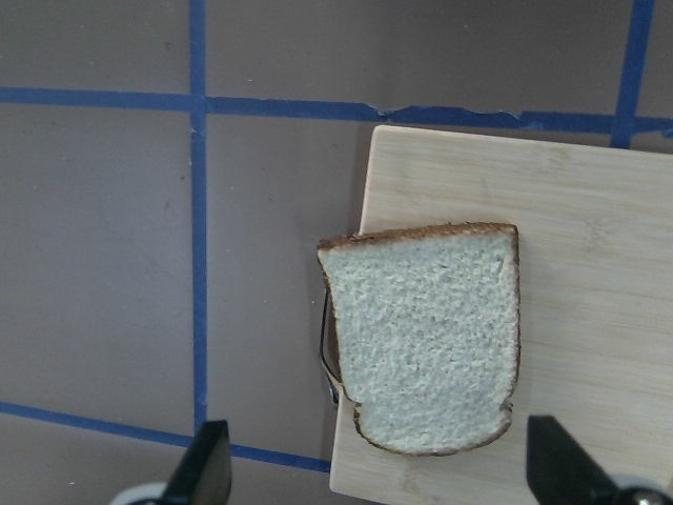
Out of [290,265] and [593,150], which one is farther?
[290,265]

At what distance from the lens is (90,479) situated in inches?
15.17

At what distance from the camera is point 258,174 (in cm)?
29.7

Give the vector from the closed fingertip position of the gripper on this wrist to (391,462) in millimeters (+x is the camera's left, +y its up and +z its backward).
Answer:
(-21, -77, -153)

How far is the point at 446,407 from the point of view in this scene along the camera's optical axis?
280 millimetres

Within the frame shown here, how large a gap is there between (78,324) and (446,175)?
0.915 ft

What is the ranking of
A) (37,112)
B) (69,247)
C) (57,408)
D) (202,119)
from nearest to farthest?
(202,119)
(37,112)
(69,247)
(57,408)

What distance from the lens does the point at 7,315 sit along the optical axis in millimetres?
361

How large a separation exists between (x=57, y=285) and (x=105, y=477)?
0.521 feet

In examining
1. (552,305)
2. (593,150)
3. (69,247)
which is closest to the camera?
(593,150)

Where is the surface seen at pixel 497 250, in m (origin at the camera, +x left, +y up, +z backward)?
(-0.081, -0.001, -0.255)

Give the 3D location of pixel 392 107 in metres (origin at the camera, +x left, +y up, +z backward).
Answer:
(-0.028, 0.079, -0.273)

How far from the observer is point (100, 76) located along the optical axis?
0.30 m

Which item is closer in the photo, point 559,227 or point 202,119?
point 559,227

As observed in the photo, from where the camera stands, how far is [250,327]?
0.32 m

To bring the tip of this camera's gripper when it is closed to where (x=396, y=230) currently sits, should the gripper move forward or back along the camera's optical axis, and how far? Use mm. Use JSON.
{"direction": "forward", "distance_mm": 111}

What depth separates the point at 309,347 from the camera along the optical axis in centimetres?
31.9

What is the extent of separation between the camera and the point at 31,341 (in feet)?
1.19

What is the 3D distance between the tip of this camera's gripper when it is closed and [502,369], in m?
0.14

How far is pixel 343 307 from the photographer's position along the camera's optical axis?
0.905 feet

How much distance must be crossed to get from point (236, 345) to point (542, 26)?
0.26 m

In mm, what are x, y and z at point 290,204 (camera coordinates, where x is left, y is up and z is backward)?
(32, 27, -298)

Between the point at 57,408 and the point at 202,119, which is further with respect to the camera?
the point at 57,408

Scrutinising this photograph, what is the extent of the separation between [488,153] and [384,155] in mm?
56

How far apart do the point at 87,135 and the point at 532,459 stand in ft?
1.02

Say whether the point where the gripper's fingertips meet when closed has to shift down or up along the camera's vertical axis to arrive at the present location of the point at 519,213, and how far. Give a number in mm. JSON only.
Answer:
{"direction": "up", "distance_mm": 80}

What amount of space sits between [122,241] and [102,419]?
0.14m
